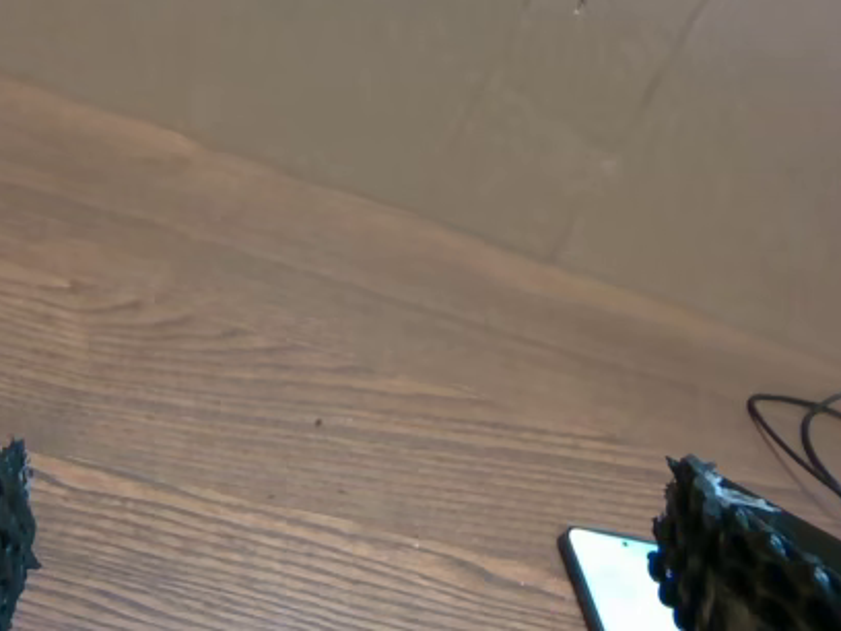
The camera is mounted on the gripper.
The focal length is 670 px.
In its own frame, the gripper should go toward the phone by 130 millimetres right and 215 millimetres down.
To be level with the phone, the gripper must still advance 169 millimetres.
